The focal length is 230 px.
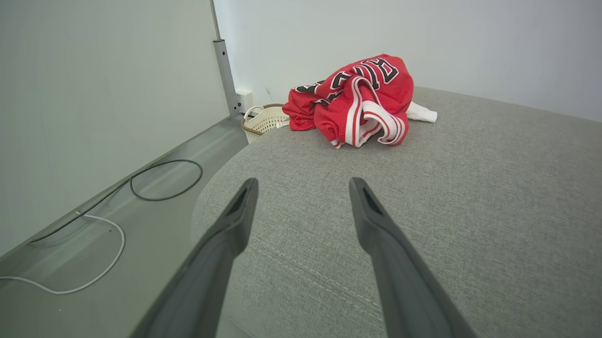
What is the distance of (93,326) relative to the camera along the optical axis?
1.445 ft

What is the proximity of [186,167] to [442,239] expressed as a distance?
864 mm

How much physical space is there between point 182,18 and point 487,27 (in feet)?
2.691

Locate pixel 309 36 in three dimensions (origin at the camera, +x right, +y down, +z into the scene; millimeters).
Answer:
(34, -395, 709)

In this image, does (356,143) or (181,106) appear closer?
(356,143)

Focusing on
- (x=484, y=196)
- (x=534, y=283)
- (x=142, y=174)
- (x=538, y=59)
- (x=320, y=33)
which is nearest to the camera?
(x=534, y=283)

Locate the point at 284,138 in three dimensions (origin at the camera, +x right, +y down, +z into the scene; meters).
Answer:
(-0.020, -0.035, 0.332)

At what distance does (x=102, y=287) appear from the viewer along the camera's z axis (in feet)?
1.667

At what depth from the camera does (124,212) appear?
0.689m

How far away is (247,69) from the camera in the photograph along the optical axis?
911mm

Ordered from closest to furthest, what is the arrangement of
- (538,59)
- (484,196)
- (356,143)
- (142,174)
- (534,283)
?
(534,283), (484,196), (356,143), (538,59), (142,174)

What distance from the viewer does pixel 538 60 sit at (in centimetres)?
45.9

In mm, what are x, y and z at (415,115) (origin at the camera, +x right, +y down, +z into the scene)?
(161, -65, 313)

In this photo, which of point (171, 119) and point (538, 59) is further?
point (171, 119)

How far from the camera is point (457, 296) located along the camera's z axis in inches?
6.21

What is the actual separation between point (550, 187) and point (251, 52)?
890mm

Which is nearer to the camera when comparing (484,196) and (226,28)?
(484,196)

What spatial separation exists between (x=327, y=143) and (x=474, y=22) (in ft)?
1.628

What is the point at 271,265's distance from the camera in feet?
0.671

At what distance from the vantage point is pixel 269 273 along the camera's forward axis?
0.663 feet

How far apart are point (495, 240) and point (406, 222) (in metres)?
0.068

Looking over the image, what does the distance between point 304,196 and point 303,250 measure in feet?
0.191

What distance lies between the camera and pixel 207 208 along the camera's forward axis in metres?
0.272
